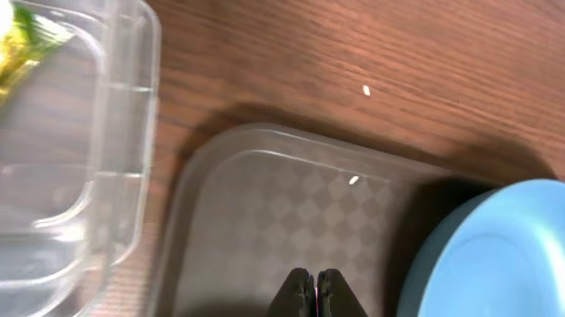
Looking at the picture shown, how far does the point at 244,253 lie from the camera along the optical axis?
0.733ft

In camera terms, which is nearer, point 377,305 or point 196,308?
point 196,308

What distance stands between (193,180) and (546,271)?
28.0 centimetres

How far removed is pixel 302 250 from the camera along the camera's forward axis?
0.767ft

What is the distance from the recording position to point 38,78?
197 mm

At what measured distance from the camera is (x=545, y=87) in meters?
0.308

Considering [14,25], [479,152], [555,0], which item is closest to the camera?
[14,25]

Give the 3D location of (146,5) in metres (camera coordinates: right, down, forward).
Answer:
(-0.074, -0.084, 0.212)

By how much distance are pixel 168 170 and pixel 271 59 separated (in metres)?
0.090

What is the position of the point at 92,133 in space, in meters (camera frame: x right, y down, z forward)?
(-0.098, -0.013, 0.204)

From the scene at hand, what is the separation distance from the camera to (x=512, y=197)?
25.3 cm

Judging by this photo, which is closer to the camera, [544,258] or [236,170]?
[236,170]

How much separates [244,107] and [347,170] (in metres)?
0.075

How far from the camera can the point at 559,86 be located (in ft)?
1.029

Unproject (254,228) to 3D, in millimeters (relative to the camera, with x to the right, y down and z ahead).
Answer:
(-16, 41, 226)

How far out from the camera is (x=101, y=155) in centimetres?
20.5

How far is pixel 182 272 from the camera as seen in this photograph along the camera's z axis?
213mm

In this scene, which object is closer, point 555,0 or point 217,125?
point 217,125

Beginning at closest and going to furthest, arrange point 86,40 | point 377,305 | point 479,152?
point 86,40 → point 377,305 → point 479,152

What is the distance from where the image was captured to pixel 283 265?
0.230 meters

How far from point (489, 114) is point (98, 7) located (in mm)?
275

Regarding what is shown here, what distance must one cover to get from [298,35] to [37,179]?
0.164 m

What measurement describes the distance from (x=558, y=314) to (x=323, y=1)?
11.76 inches
